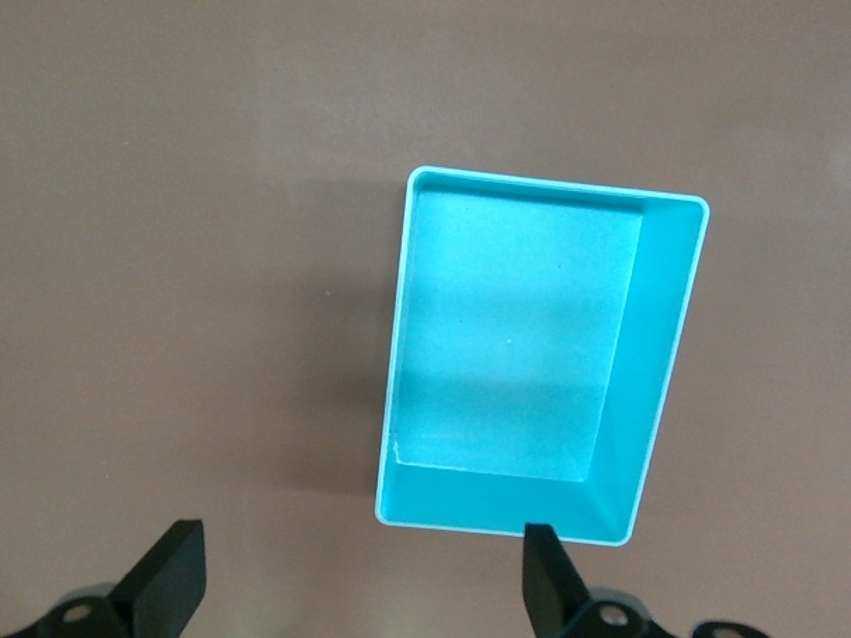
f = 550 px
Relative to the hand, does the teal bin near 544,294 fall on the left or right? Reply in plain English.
Right, as far as I can tell.
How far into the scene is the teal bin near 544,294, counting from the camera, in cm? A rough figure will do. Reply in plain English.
Roughly 55 centimeters.
